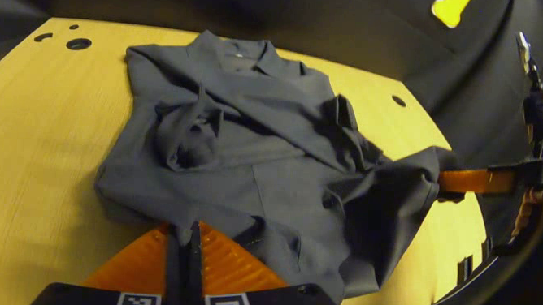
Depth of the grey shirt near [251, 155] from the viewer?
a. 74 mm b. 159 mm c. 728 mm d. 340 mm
d.

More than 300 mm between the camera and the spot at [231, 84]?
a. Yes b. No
a.

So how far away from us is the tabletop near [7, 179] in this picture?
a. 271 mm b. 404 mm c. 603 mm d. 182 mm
d.

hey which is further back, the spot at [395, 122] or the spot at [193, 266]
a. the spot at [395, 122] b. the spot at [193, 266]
a.

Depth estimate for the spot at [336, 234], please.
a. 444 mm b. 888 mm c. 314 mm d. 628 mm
c.

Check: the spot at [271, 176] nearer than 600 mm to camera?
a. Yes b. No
a.

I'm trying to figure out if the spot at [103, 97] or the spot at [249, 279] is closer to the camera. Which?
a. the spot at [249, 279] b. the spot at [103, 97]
a.

